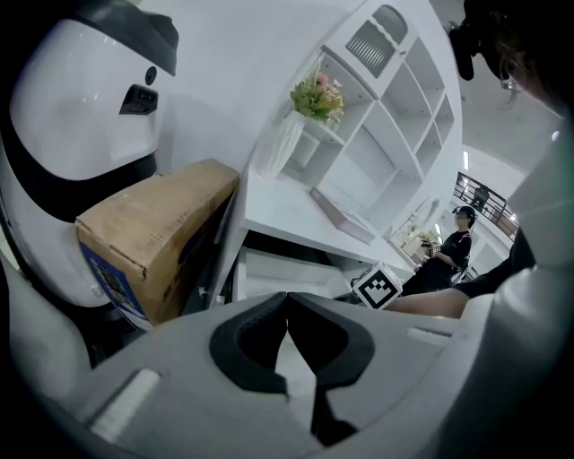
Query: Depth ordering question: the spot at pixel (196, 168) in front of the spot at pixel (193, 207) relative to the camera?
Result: nope
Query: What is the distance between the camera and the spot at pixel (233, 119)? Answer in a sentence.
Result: Looking through the camera, the spot at pixel (233, 119) is about 54.6cm away.
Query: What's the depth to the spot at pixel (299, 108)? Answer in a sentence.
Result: The spot at pixel (299, 108) sits 31.7cm from the camera.
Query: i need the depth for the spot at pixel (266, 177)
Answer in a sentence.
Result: The spot at pixel (266, 177) appears at a camera distance of 41.6cm.
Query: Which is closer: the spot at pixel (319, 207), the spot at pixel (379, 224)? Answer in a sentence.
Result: Measured from the camera, the closer of the spot at pixel (319, 207) and the spot at pixel (379, 224) is the spot at pixel (319, 207).
